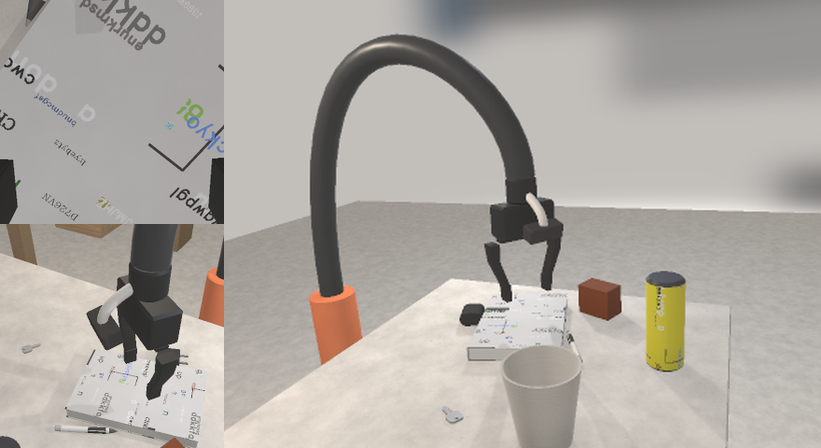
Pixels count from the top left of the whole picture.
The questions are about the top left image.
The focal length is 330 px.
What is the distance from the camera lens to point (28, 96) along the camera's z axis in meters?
0.152

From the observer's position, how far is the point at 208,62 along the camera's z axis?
0.150 m

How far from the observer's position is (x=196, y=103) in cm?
15.5

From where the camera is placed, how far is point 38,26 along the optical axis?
14.4 centimetres

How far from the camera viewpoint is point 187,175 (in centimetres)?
16.3

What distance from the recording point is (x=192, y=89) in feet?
0.502

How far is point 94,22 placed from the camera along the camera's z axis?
14.5cm

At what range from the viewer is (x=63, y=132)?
157 millimetres

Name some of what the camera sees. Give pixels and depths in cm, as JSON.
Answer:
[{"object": "book", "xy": [146, 112], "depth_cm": 15.5}]
